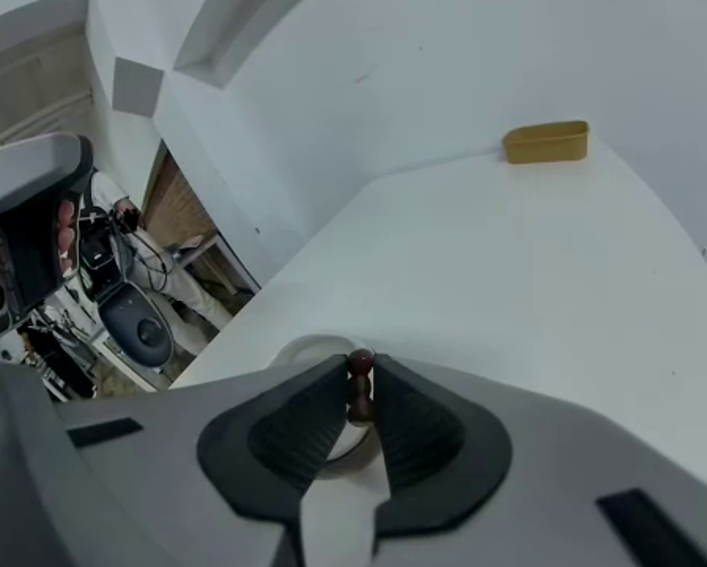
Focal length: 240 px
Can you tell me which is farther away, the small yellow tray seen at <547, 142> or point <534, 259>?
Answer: Looks like the small yellow tray seen at <547, 142>.
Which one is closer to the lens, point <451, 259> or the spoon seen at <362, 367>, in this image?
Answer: That would be the spoon seen at <362, 367>.
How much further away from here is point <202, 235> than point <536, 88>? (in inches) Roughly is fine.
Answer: By about 63 inches.
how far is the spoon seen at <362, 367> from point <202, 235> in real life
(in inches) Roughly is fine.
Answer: Looks like 91 inches.
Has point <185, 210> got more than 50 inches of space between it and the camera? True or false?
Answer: true
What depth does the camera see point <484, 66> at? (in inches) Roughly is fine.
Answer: It's 13 inches away.
